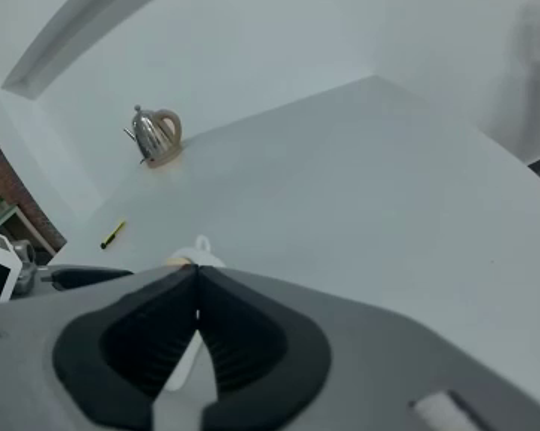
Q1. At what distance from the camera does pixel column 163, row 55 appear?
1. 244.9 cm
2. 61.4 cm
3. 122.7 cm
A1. 2.

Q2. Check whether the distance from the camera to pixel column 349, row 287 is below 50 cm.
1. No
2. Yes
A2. 2.

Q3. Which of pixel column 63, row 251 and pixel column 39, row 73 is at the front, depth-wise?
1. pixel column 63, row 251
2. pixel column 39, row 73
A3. 1.

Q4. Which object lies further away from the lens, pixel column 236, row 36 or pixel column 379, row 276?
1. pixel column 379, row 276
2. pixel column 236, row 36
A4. 2.

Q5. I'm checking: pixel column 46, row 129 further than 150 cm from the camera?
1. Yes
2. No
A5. 2.

